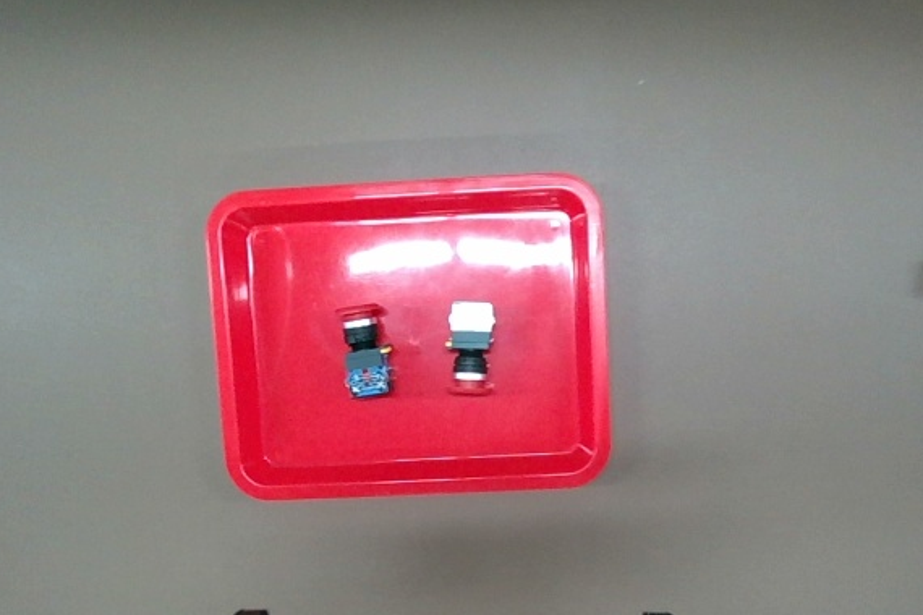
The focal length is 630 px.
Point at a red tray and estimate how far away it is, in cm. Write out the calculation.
Pixel: (515, 243)
Edge pixels: (217, 346), (606, 328)
Span in pixels = sqrt((606 - 217)**2 + (346 - 328)**2) = 389 px
Real span ~ 33.0 cm
Depth = focal length * real span / span in pixels = 630 * 33.0 / 389 = 53.4 cm
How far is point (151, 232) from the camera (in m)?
0.549
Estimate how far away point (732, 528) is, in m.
0.567
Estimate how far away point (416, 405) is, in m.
0.560
